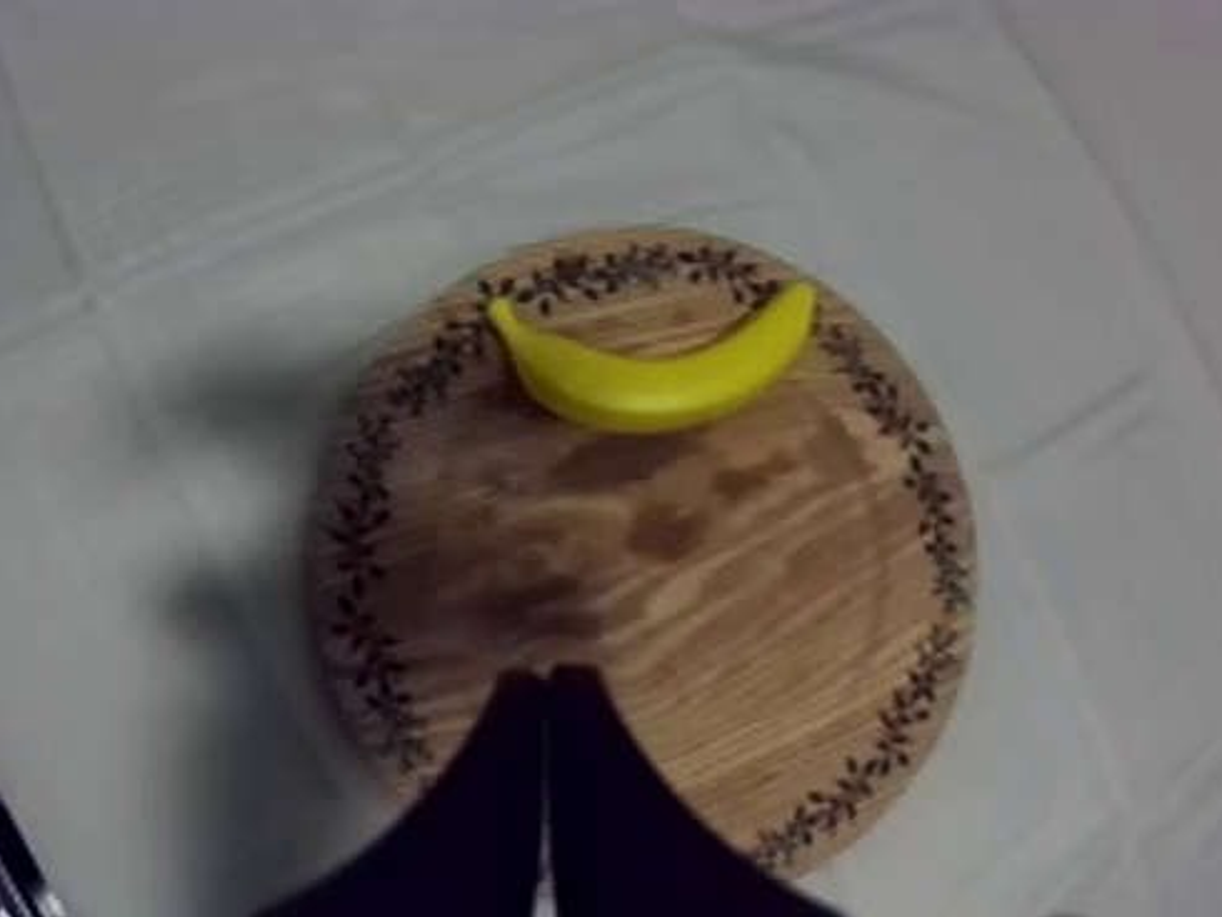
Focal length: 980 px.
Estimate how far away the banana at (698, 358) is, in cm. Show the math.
True size ≈ 12.5 cm
Endpoints: (516, 368), (798, 354)
Size in the image = √((798 - 516)² + (368 - 354)²) = 282 px
Distance from the camera = focal length · true size / size in the image = 980 · 12.5 / 282 = 43.4 cm
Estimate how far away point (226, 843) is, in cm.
37.4
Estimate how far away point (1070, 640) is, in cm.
47.0
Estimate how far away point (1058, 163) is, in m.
0.518
